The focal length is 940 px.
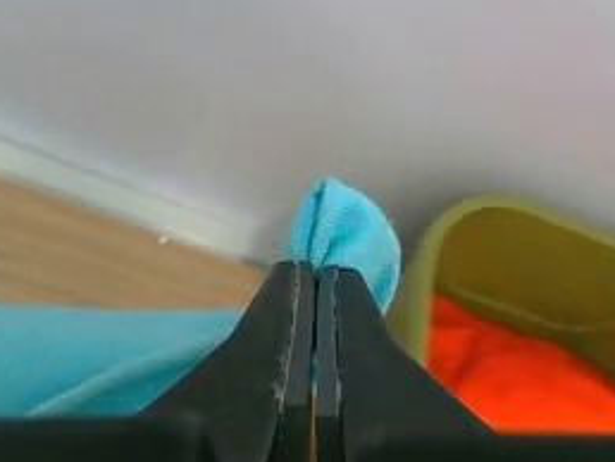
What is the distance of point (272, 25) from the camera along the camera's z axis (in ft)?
1.714

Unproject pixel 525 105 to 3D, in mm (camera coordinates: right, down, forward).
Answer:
(130, -75, 551)

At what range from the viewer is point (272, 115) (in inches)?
23.22

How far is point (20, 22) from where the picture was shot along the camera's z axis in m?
0.549

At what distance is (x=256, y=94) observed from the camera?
0.576m

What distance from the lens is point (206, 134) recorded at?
0.616m

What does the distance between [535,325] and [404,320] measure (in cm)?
21.2

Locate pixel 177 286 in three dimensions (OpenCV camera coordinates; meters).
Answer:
(-0.088, 0.038, 0.646)

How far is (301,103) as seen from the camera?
0.577 metres

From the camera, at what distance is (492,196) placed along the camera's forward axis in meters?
0.576

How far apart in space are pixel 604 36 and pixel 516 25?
0.158 ft

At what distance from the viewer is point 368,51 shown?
1.737ft

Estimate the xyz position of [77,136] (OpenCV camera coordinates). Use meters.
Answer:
(-0.156, -0.065, 0.638)

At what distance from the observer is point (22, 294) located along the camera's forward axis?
595mm

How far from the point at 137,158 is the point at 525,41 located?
0.930ft

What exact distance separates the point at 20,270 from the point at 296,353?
20.87 inches
